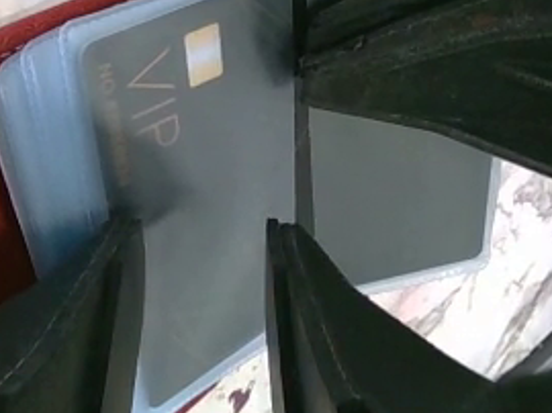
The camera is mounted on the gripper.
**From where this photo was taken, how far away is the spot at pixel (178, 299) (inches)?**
6.9 in

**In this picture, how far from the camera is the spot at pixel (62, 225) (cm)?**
13.8 cm

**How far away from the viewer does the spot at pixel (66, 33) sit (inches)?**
5.1 in

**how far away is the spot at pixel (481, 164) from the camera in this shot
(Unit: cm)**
21.2 cm

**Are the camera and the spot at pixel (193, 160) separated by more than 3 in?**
yes

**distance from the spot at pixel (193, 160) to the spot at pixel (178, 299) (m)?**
0.032 m

